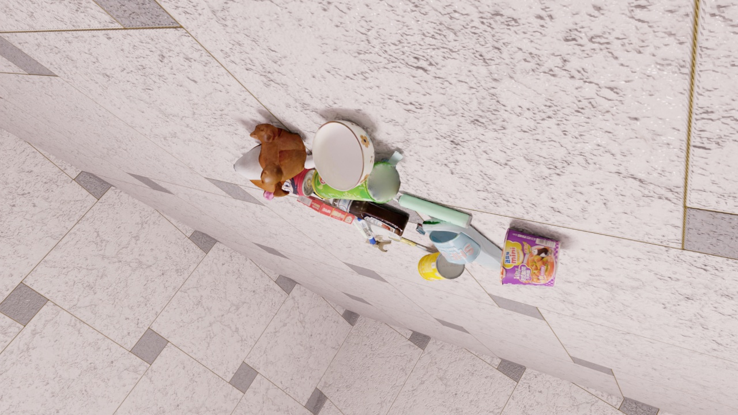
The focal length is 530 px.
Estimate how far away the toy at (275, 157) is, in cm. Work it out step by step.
Opposite edges: (301, 137), (263, 195)
Real size across the view ≈ 13.5 cm
Apparent size = √((301 - 263)² + (195 - 137)²) = 69 px
Distance = focal length · real size / apparent size = 530 · 13.5 / 69 = 103.7 cm
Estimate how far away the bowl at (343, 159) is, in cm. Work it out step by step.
Opposite edges: (342, 120), (342, 191)
Real size across the view ≈ 11.6 cm
Apparent size = 191 - 120 = 71 px
Distance = focal length · real size / apparent size = 530 · 11.6 / 71 = 86.6 cm
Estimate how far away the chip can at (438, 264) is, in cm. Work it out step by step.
Opposite edges: (417, 268), (464, 265)
Real size across the view ≈ 11.6 cm
Apparent size = √((464 - 417)² + (268 - 265)²) = 47 px
Distance = focal length · real size / apparent size = 530 · 11.6 / 47 = 130.8 cm
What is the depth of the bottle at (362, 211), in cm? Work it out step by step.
Opposite edges: (331, 200), (404, 229)
Real size across the view ≈ 18.0 cm
Apparent size = √((404 - 331)² + (229 - 200)²) = 79 px
Distance = focal length · real size / apparent size = 530 · 18.0 / 79 = 120.8 cm
